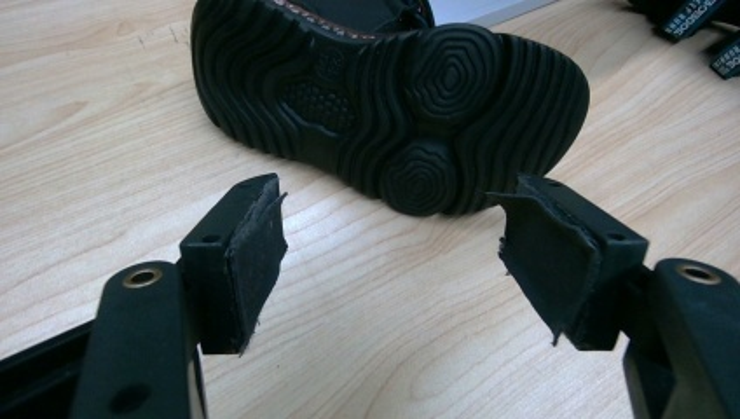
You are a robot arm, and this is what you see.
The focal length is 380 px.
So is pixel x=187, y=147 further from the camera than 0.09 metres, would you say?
yes
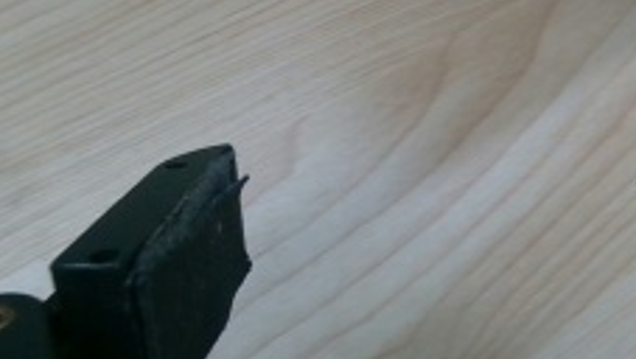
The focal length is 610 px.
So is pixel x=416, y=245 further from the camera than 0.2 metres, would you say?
no
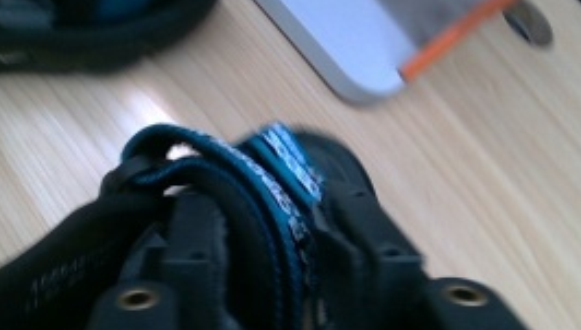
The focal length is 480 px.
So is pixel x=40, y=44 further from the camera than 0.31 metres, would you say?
no
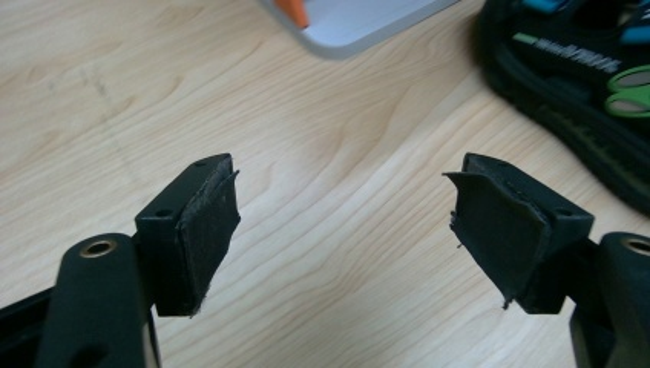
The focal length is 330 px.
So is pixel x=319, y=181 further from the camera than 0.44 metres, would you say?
no
